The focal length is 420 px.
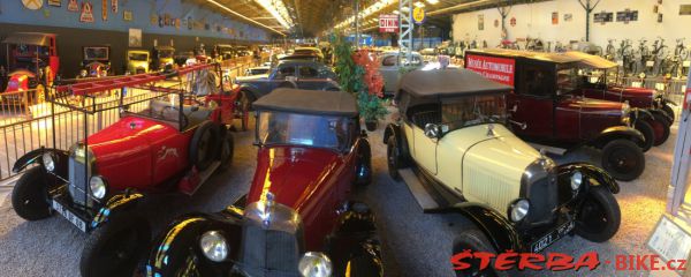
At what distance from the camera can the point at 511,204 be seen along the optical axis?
375cm

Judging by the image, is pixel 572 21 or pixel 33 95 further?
pixel 572 21

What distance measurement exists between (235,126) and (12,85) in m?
6.72

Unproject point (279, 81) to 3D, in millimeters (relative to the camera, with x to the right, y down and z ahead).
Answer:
(-1824, -1571, 11695)

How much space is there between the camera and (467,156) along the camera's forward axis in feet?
14.5

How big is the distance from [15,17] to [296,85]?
9866 millimetres

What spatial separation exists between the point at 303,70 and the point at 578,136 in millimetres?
7325

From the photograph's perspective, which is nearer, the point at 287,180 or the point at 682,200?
the point at 287,180

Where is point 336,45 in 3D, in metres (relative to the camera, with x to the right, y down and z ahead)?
(-0.20, -2.17, 9.93)

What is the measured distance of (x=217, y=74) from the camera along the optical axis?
8945 millimetres

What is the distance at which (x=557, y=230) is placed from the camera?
3850 millimetres

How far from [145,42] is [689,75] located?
2309 centimetres

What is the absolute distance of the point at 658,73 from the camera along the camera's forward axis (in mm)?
16266

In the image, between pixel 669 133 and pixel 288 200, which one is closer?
pixel 288 200

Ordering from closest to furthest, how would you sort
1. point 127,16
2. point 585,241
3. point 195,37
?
point 585,241, point 127,16, point 195,37

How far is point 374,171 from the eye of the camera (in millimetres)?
6918

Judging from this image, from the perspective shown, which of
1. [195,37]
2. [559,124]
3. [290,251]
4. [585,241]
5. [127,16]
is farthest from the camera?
[195,37]

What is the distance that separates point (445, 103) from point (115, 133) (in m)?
3.80

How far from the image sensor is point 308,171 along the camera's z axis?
398cm

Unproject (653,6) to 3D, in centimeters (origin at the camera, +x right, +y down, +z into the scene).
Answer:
(1197, -513, 1650)

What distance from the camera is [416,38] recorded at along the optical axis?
4228cm

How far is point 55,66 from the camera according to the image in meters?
14.0

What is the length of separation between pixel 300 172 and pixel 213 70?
5845mm
